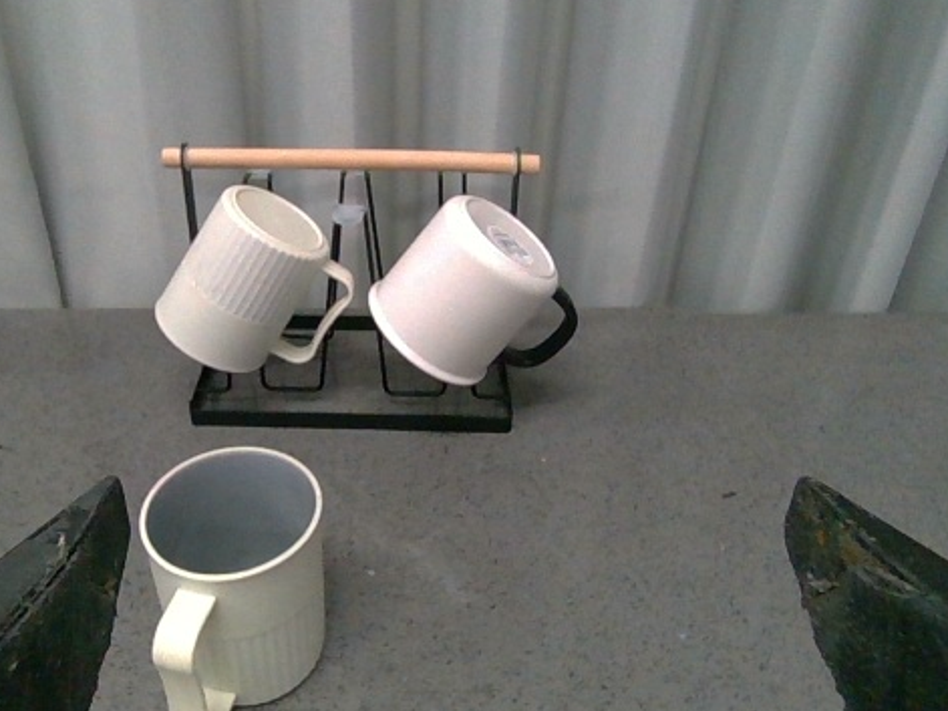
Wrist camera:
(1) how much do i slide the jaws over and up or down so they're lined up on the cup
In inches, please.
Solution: left 2.7, down 7.5
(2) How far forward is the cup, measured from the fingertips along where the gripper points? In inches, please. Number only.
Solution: 6.0
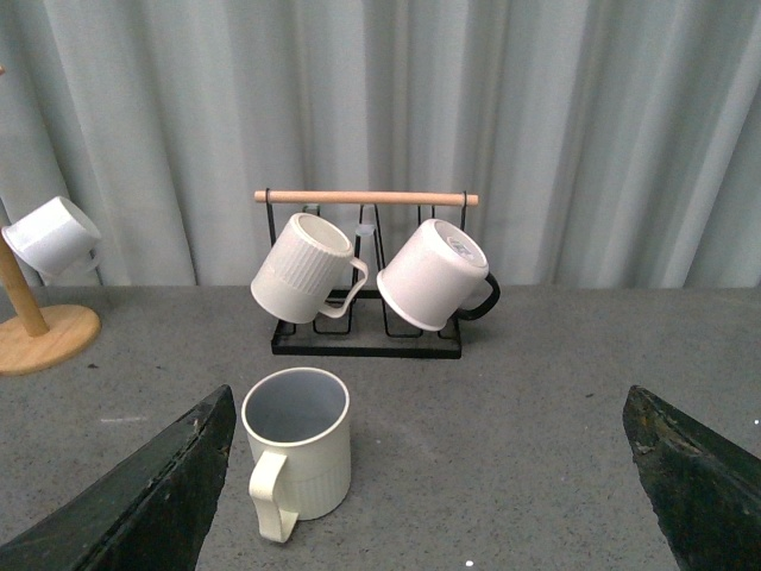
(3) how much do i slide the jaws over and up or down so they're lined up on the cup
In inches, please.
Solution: left 2.6, down 7.9
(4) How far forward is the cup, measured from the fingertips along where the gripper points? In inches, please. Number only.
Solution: 6.1
